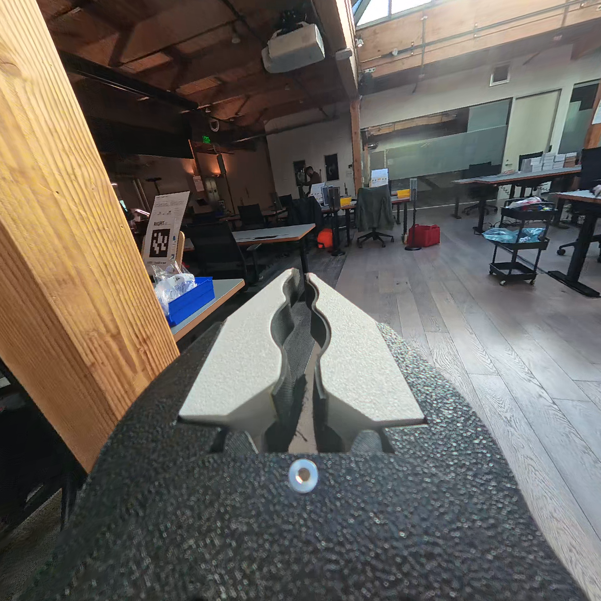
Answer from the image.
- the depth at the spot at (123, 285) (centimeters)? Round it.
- 41 centimeters
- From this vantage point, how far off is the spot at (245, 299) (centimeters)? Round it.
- 269 centimeters
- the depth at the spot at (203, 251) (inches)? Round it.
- 93 inches
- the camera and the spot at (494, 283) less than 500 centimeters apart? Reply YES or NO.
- YES
